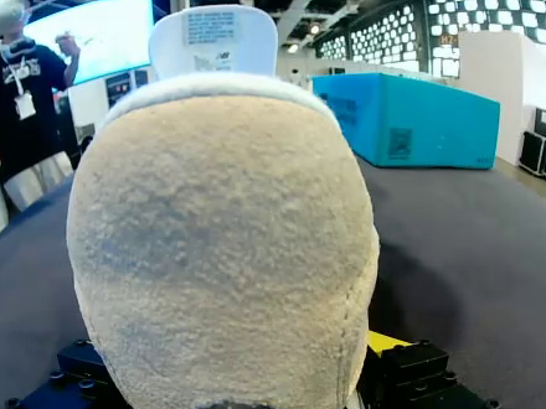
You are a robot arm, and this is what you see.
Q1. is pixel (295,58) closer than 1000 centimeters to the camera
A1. yes

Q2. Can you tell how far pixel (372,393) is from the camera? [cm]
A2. about 6.5 centimeters

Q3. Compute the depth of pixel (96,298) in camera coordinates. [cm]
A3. about 4.5 centimeters

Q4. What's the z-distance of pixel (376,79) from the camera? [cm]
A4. about 32.0 centimeters

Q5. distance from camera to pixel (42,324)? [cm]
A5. about 11.8 centimeters

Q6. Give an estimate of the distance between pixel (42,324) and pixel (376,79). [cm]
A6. about 45.5 centimeters

